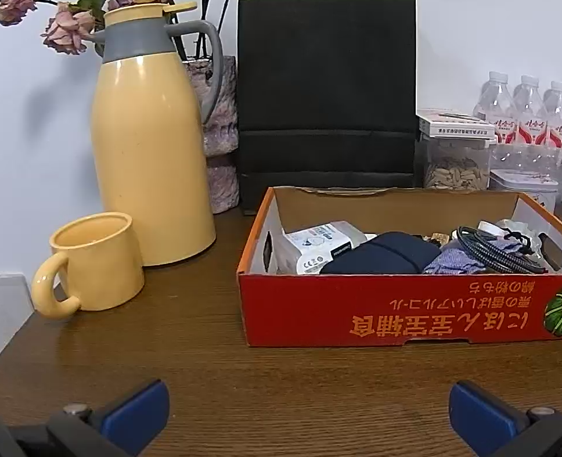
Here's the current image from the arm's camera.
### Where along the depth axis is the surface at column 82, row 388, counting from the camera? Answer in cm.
About 30.9 cm.

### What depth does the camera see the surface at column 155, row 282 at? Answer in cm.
About 46.8 cm.

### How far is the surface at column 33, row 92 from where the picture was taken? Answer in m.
About 0.705 m.

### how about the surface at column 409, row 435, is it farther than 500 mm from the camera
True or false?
False.

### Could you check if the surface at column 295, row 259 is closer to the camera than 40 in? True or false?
True.

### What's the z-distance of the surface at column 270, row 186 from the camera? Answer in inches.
About 24.9 in.

